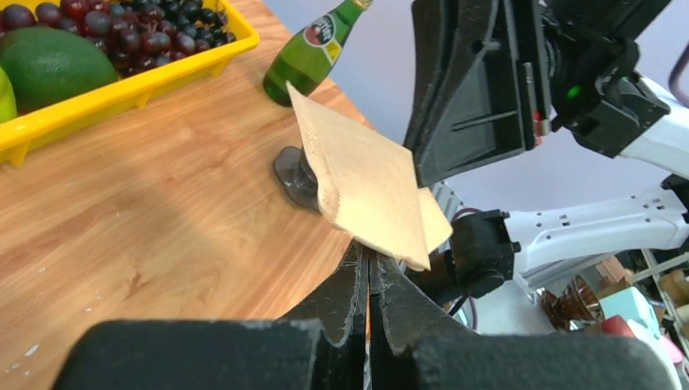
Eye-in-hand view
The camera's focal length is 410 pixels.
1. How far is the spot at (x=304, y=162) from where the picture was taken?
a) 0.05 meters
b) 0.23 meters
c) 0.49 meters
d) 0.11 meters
c)
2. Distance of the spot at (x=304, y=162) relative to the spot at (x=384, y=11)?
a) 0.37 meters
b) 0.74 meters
a)
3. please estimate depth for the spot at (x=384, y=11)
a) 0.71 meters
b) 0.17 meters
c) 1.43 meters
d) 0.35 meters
a)
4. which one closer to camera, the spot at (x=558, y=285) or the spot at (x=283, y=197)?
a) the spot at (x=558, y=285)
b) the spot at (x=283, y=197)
b)
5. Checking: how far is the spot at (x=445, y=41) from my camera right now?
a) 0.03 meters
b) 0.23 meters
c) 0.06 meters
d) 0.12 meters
b)
